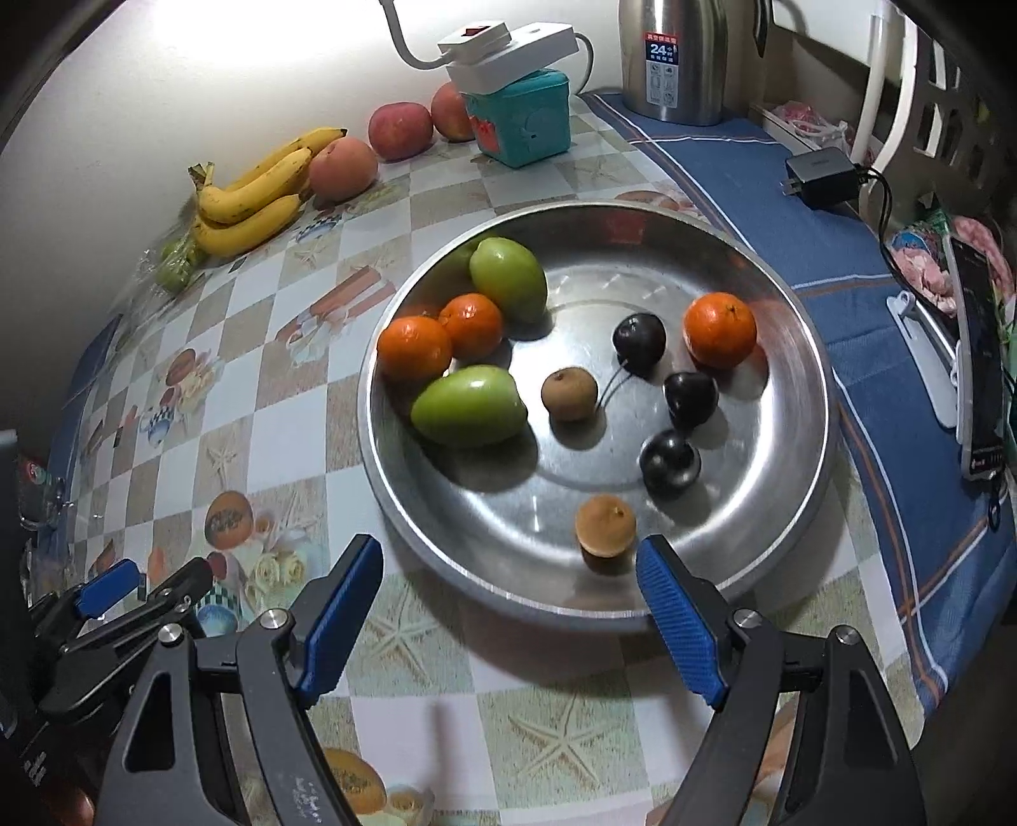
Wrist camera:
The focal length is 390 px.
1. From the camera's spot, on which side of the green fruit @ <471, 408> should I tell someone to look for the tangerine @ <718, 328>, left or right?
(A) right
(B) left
(A)
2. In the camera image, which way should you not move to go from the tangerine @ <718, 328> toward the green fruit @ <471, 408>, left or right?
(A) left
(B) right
(B)
